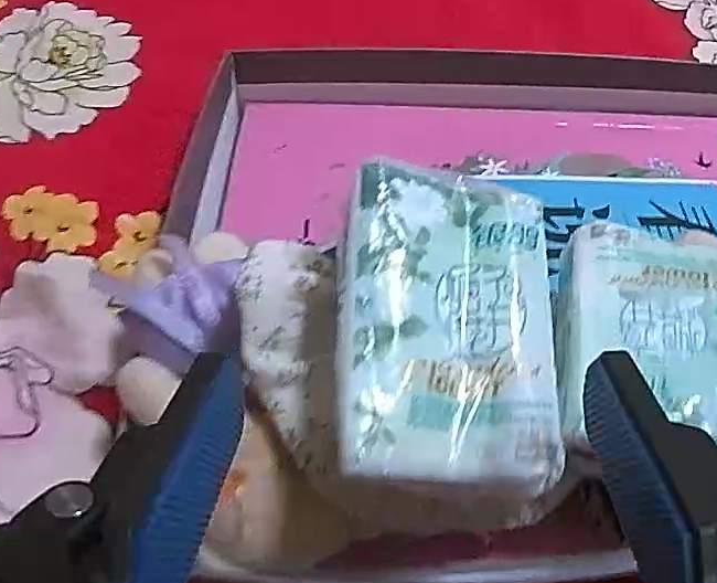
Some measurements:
How far from the camera would you say the point at (397, 148) is?
(1) 135 mm
(2) 290 mm
Answer:
(2) 290 mm
Could you estimate how far the point at (502, 254) is from the camera?
(1) 256 mm
(2) 165 mm
(3) 106 mm
(4) 68 mm
Answer:
(2) 165 mm
For the large green tissue pack seen at (443, 343) and the shallow dark box seen at (513, 71), which is farther from the camera?
(1) the shallow dark box
(2) the large green tissue pack
Answer:
(1) the shallow dark box
Give me the depth of the lilac bow seen at (184, 311).
(1) 47 mm
(2) 369 mm
(3) 93 mm
(4) 186 mm
Answer:
(4) 186 mm
